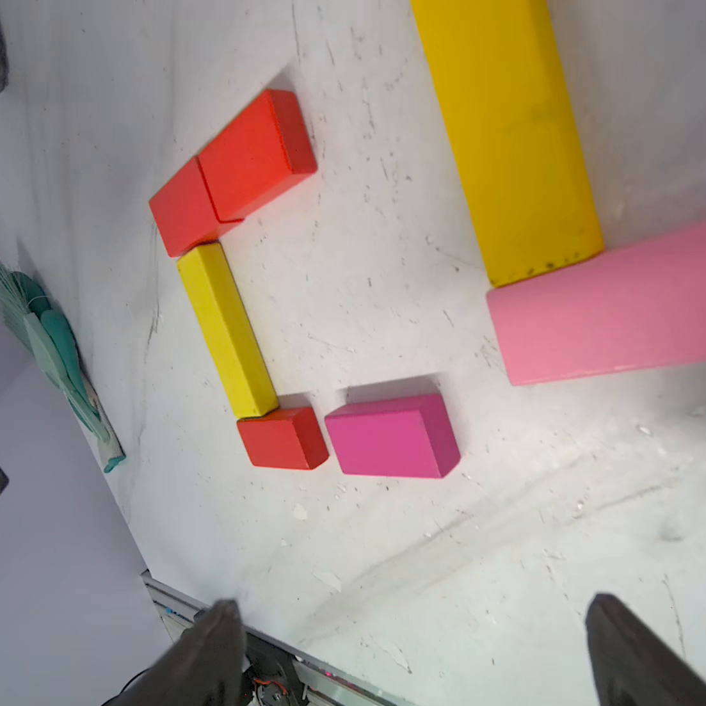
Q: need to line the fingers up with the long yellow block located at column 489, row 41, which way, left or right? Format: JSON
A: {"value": "right"}
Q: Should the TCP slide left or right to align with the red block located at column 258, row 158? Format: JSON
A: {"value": "left"}
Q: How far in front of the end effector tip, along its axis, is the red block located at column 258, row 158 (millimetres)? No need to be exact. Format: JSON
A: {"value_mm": 127}
